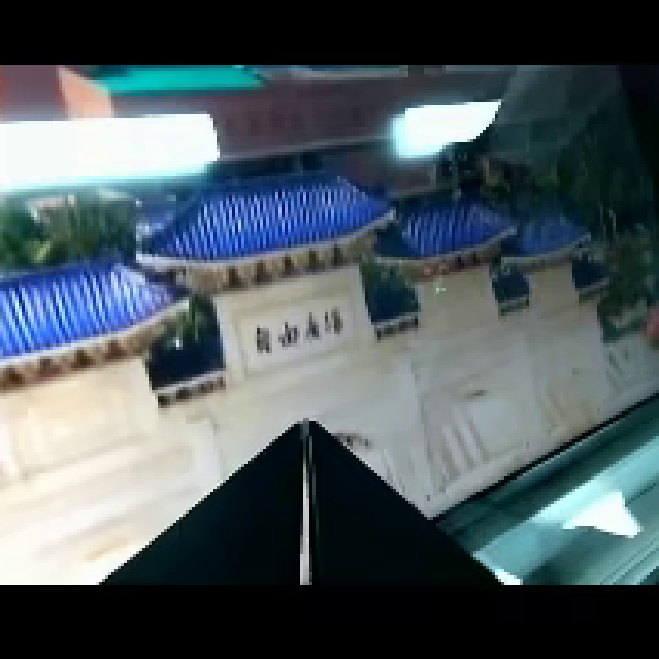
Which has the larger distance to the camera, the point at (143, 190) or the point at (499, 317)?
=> point at (499, 317)
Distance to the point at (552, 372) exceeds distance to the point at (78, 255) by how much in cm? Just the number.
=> 25.1
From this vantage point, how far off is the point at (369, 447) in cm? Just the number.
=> 51.0
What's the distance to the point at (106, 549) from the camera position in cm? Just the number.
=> 39.5
